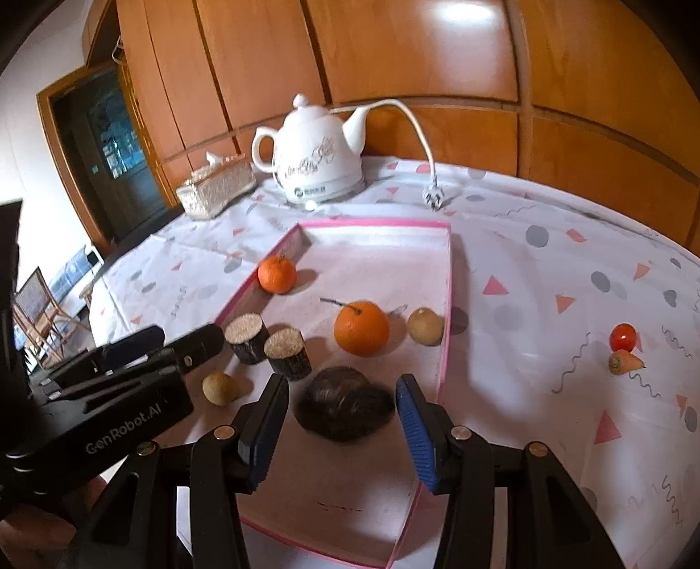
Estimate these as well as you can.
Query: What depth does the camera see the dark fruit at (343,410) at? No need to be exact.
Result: 5 in
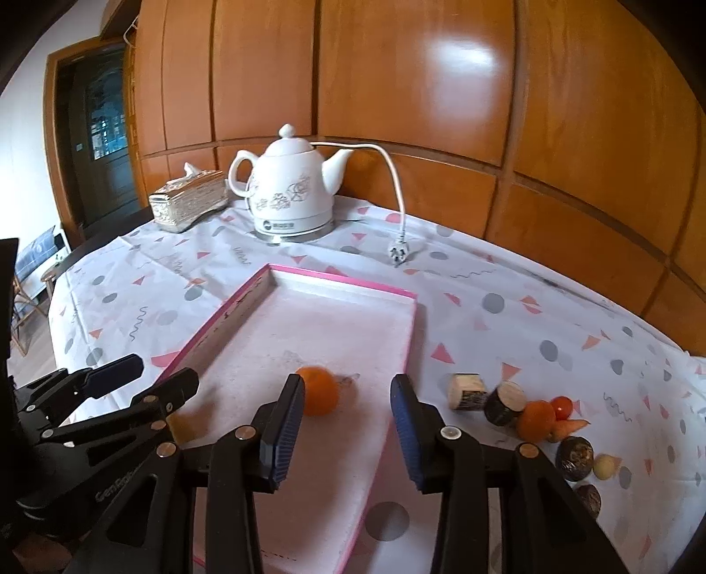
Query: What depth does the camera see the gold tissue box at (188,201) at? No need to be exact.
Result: 19 in
